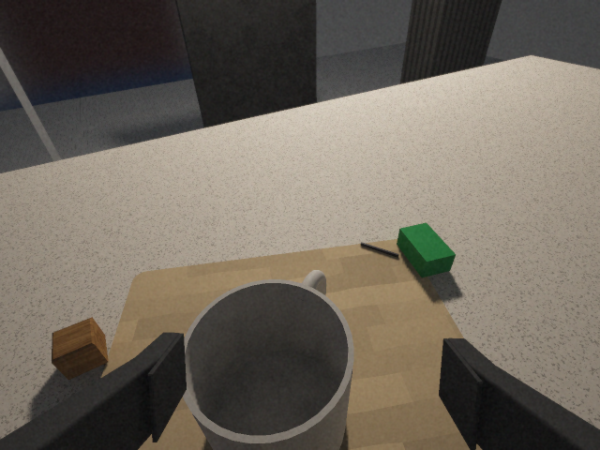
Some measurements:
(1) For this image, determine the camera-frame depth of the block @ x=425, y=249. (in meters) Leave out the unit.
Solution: 0.314
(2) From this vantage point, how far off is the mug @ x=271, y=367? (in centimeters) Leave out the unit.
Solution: 24.8
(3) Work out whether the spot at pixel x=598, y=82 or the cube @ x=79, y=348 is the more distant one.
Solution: spot at pixel x=598, y=82
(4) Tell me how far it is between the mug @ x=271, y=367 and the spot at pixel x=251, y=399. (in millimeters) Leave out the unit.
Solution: 26
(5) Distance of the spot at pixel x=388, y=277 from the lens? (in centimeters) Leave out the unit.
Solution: 31.7
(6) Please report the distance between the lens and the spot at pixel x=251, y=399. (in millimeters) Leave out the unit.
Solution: 231
